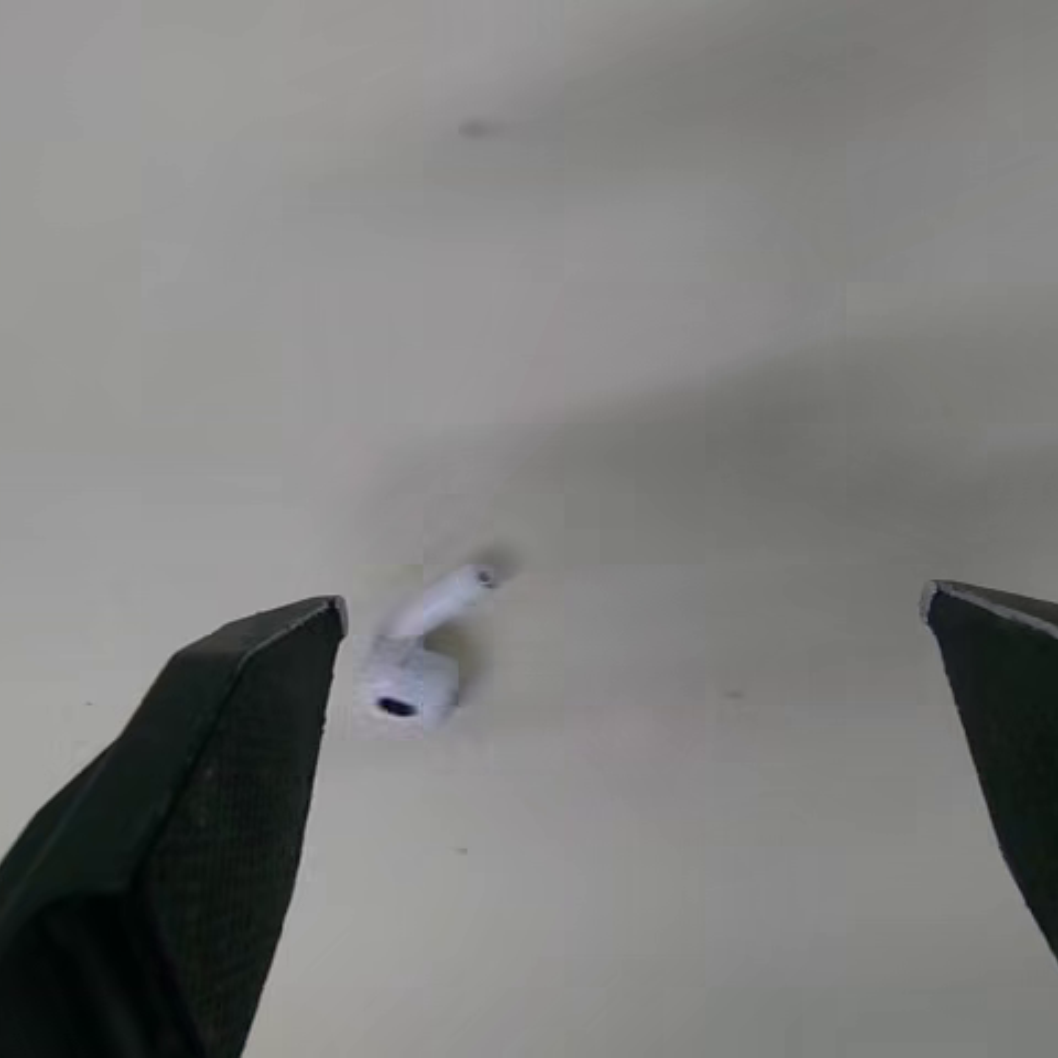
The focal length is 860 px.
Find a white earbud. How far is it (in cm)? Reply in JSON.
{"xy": [411, 684], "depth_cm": 15.2}
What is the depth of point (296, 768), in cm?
8.7
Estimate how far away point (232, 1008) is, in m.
0.07
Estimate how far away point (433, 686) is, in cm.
15.0
